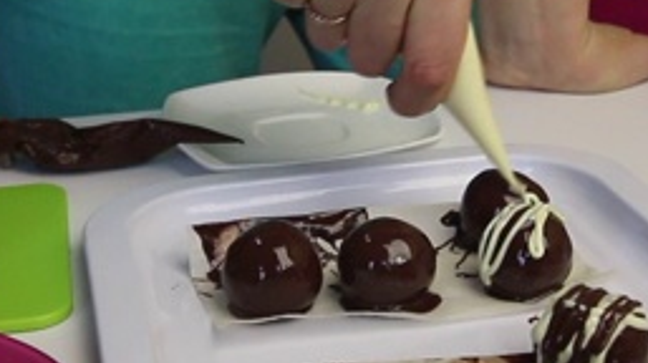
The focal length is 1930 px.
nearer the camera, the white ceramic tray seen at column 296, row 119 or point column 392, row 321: point column 392, row 321
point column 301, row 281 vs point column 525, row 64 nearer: point column 301, row 281
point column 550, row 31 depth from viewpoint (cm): 105.5
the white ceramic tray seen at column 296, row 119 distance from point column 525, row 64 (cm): 14.4
